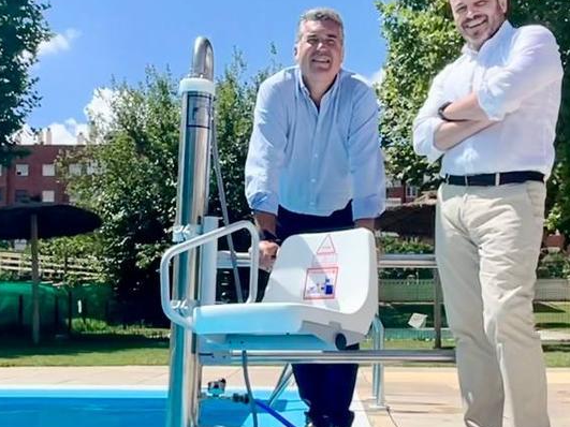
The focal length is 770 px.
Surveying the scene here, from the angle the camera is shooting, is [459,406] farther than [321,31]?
Yes

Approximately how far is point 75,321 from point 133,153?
4.23m

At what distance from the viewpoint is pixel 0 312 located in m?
17.6

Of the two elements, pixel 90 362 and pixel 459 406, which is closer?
pixel 459 406

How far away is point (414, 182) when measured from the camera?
20.9 meters

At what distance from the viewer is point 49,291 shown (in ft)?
56.1

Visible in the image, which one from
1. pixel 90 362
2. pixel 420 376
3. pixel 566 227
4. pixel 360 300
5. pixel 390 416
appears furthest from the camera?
pixel 566 227

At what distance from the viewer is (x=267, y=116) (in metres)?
3.03

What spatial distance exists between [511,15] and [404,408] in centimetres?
999

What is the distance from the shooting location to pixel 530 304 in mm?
2437

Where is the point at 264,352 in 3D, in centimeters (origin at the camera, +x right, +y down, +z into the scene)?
(-7, 46, 252)

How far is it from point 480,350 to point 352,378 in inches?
26.3

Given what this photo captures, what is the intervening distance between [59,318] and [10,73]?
551 cm

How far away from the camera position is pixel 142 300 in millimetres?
18445

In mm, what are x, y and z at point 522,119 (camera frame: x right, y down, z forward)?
(781, -306, 2563)

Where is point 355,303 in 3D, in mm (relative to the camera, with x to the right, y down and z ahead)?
(211, 268, 2270)

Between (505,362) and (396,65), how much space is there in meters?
14.7

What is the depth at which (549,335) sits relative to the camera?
1749cm

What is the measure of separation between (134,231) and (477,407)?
15.7m

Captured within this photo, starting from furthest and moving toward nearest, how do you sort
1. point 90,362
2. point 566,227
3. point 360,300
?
1. point 566,227
2. point 90,362
3. point 360,300

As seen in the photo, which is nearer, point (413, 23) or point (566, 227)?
point (413, 23)

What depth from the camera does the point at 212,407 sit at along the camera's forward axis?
224 inches

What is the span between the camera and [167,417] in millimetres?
2654
